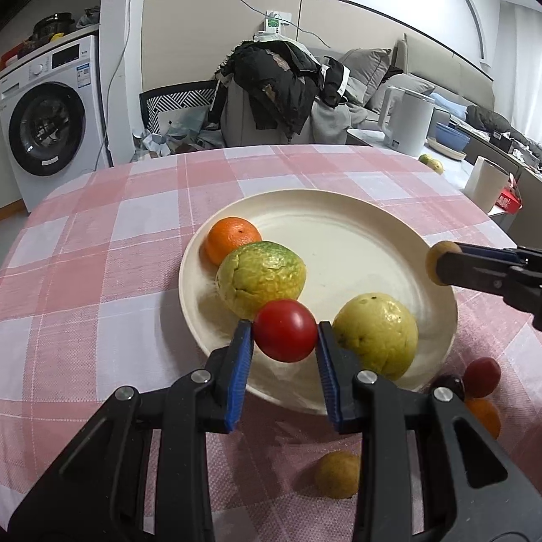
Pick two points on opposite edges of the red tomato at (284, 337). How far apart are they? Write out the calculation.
Real size ≈ 3.0 cm
Edges: (284, 299), (284, 362)
Apparent size = 362 - 299 = 63 px
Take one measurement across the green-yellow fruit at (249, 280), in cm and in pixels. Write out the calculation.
Real size ≈ 6.0 cm
Edges: (219, 296), (299, 257)
Apparent size = √((299 - 219)² + (296 - 257)²) = 89 px
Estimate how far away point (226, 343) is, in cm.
16.6
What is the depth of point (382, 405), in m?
0.06
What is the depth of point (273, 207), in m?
0.28
